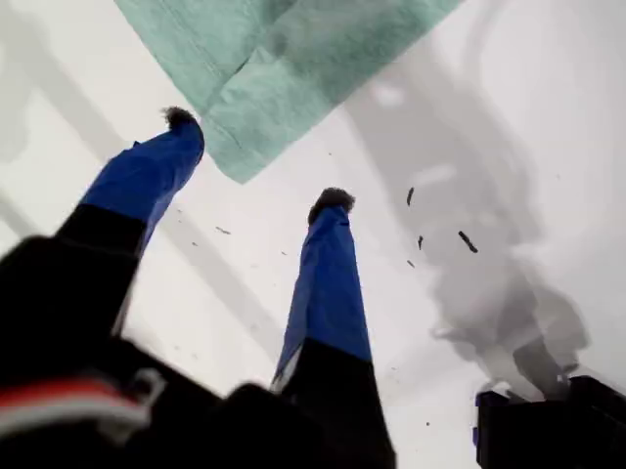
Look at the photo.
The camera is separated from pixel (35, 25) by 10.9 in.
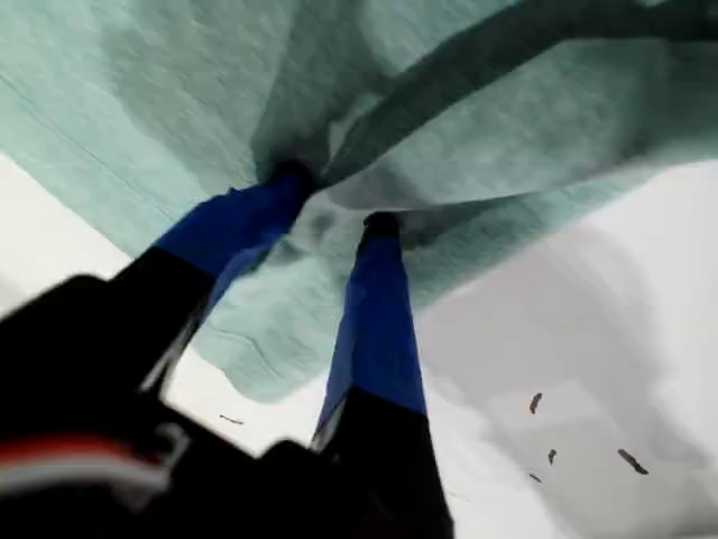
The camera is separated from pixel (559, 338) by 6.4 in.
